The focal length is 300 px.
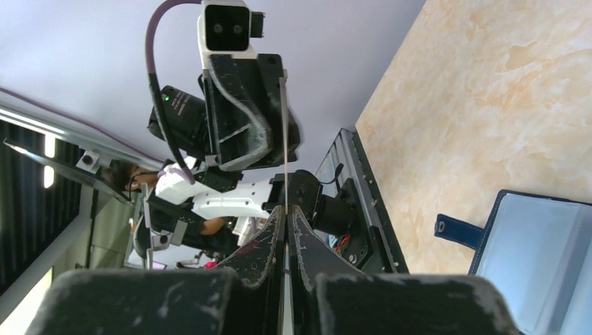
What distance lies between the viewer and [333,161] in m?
0.74

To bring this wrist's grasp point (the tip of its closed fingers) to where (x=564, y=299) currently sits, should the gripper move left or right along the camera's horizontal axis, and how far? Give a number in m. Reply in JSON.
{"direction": "right", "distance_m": 0.174}

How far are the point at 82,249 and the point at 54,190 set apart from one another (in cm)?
75.0

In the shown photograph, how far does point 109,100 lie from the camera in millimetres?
702

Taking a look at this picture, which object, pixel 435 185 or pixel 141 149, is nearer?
pixel 435 185

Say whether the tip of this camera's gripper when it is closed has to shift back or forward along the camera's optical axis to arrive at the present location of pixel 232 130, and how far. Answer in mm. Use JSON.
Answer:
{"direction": "forward", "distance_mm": 95}

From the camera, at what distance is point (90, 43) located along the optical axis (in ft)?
2.05

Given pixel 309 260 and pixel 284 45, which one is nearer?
pixel 309 260

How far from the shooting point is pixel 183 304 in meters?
0.03

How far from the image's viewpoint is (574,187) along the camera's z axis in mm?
216

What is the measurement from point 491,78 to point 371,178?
0.804 feet

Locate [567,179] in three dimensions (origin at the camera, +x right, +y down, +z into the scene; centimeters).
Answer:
(20.2, 0.7, 22.3)

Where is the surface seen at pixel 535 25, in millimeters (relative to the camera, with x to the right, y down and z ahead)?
(241, -145, 301)

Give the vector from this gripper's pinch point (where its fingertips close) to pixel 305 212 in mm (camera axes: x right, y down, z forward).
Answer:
(18, 46, 320)

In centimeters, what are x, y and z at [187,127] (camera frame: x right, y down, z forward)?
(-11.8, -4.6, 32.8)

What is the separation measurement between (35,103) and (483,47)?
910mm

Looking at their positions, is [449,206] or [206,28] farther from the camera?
[449,206]

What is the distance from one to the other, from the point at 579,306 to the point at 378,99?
0.49 metres

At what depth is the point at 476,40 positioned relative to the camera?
1.248 ft

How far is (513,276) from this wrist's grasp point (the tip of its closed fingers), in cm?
19.4

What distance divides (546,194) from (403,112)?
0.950 ft

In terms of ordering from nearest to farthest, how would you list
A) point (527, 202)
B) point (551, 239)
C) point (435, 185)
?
point (551, 239) → point (527, 202) → point (435, 185)

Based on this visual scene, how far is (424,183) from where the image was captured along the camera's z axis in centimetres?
38.4

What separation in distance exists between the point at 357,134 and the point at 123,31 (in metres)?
0.54

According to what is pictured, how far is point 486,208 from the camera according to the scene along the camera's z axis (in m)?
0.28

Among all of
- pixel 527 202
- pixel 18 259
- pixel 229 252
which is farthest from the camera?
pixel 18 259

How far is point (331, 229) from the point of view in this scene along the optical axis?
504 mm
